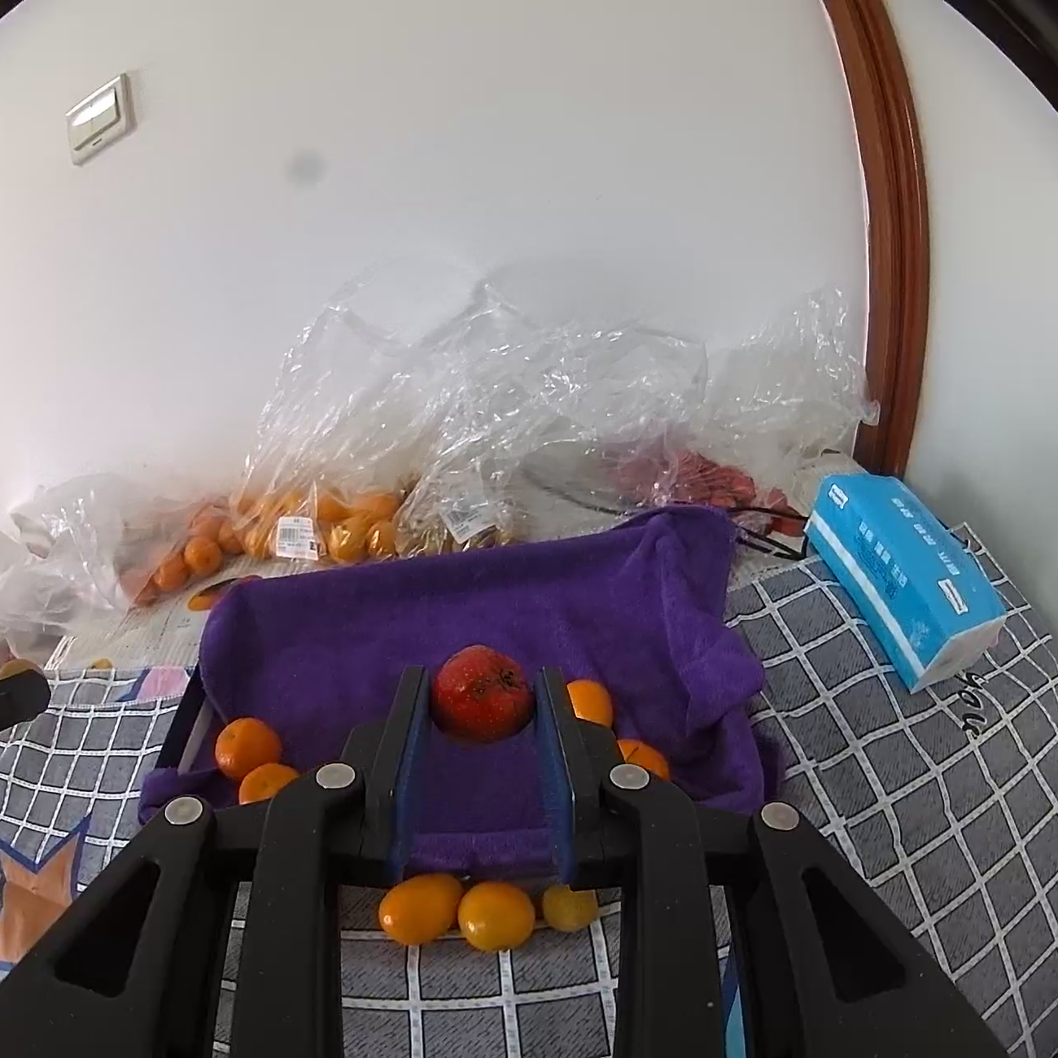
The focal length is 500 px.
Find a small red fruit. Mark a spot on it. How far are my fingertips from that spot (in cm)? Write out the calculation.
Where the fingertips would meet: pixel (486, 693), depth ≈ 12.9 cm
Small red fruit: pixel (483, 699), depth ≈ 10.6 cm
Forward = object depth − fingertip depth = 10.6 − 12.9 = -2.3 cm
Right of the fingertips ≈ -0.1 cm
Down from the fingertips ≈ -0.5 cm
Total distance = √(forward² + right² + down²) = √((-2.3)² + (-0.1)² + (-0.5)²) = 2.4 cm
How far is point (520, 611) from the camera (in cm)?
34.0
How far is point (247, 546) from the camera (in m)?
0.45
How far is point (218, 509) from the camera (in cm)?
47.6
